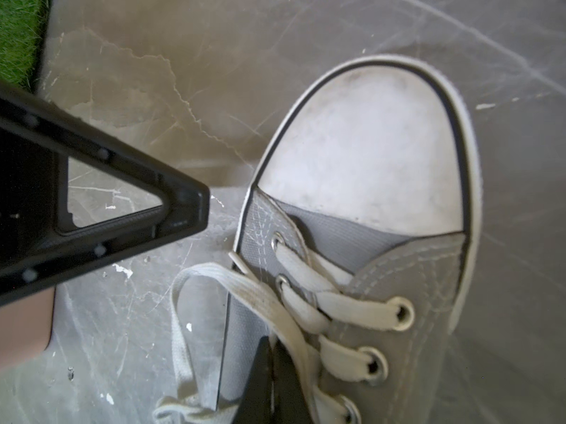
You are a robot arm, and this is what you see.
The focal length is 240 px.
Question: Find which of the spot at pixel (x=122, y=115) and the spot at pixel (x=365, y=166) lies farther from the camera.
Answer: The spot at pixel (x=122, y=115)

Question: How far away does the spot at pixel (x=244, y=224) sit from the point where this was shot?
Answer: 10.8 centimeters

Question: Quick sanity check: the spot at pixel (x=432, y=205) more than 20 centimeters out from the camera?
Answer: No

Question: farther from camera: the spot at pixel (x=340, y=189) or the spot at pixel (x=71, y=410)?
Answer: The spot at pixel (x=71, y=410)

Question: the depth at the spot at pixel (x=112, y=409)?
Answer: 16.4 centimeters

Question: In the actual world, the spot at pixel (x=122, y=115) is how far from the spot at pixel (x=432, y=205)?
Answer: 22.7 centimeters

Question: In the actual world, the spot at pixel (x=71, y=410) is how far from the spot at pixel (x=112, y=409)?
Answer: 5.0 centimeters

